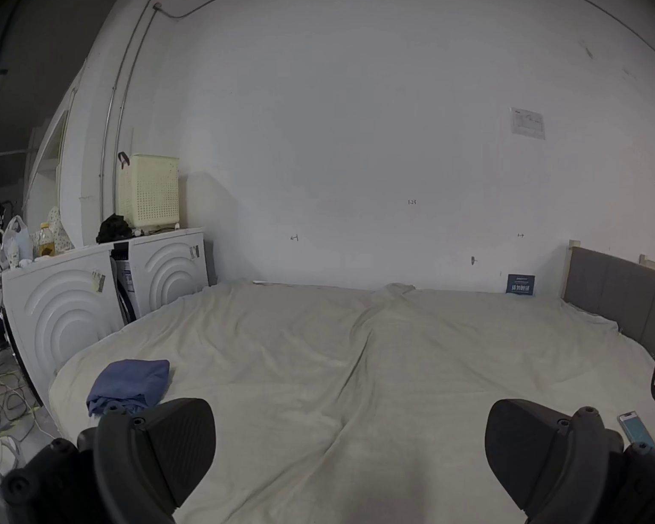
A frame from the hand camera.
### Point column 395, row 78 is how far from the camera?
1059 millimeters

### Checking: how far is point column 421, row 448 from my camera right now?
312 millimeters

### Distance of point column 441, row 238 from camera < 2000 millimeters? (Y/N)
Y

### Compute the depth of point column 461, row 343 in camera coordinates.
626 millimeters

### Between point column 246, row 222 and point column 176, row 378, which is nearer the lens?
point column 176, row 378

